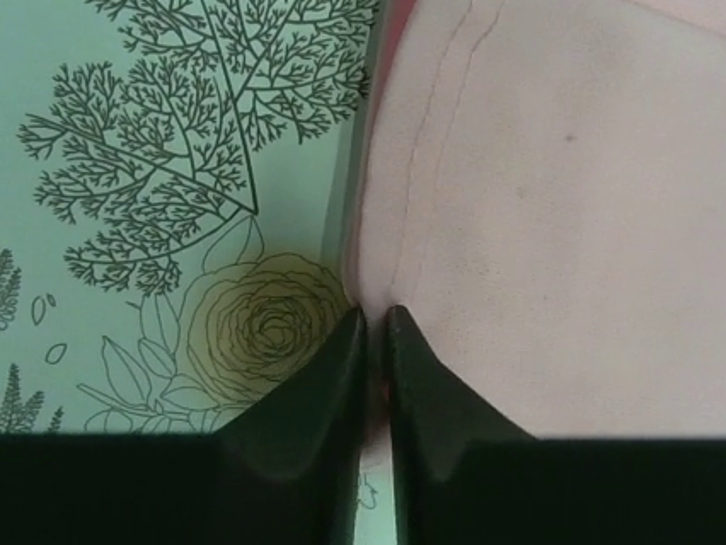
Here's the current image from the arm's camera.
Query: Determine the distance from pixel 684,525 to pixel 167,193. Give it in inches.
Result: 4.9 in
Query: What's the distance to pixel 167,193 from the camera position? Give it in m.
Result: 0.138 m
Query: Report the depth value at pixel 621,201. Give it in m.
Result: 0.153 m
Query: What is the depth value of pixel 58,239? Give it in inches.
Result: 5.4 in
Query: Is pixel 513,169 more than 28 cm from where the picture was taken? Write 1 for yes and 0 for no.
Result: 0
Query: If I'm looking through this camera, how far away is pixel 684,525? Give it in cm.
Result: 3.1 cm
